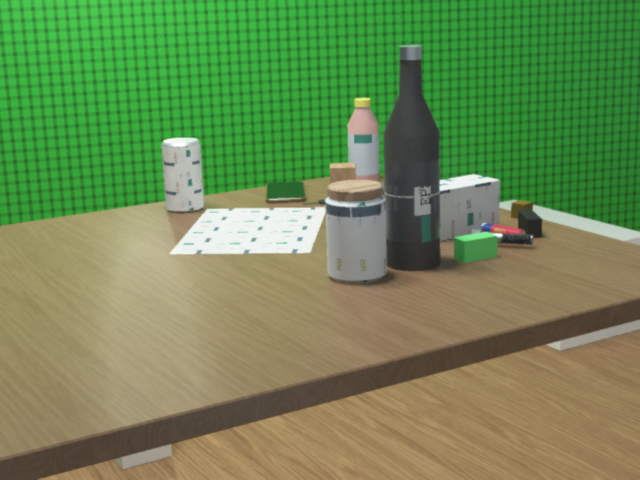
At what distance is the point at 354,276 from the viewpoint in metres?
1.446

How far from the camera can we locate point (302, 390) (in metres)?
1.125

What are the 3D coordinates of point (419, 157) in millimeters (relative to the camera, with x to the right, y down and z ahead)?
(132, -110, 1464)

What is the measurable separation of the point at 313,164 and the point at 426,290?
2833 mm

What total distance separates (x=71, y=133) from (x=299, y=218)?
2.313 metres

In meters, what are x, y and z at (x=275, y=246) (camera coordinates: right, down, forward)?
(-0.067, 0.010, 1.656)

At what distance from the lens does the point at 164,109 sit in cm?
401.8

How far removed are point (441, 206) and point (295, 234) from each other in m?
0.240

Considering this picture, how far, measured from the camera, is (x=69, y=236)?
176.2 centimetres

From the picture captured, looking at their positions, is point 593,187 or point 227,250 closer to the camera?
point 227,250

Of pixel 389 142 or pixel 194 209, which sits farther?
pixel 194 209

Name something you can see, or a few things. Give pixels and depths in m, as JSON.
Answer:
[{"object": "block", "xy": [530, 222], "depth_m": 1.645}]

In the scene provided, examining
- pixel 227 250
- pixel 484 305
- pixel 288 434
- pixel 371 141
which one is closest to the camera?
pixel 484 305

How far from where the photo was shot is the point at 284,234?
1726 mm

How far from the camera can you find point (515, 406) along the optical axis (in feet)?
10.578

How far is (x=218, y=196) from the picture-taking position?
2.021m

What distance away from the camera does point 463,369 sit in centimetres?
352.4

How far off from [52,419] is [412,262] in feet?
1.982
